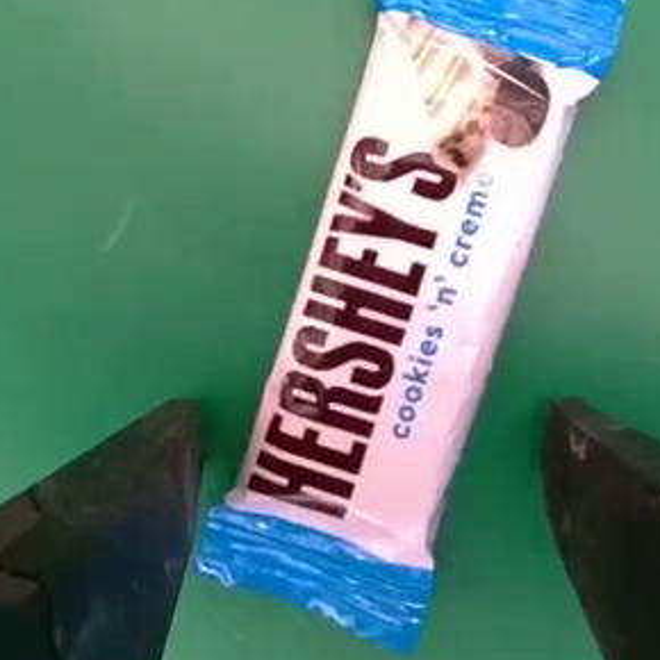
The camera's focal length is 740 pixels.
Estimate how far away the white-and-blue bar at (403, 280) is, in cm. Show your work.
Actual size ≈ 2.8 cm
Endpoints: (312, 250), (506, 315)
Apparent size = sqrt((506 - 312)^2 + (315 - 250)^2) = 205 px
Distance from the camera = focal length * actual size / apparent size = 740 * 2.8 / 205 = 10.1 cm
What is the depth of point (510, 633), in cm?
10.9
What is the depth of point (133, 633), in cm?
7.5
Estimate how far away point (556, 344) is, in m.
0.104
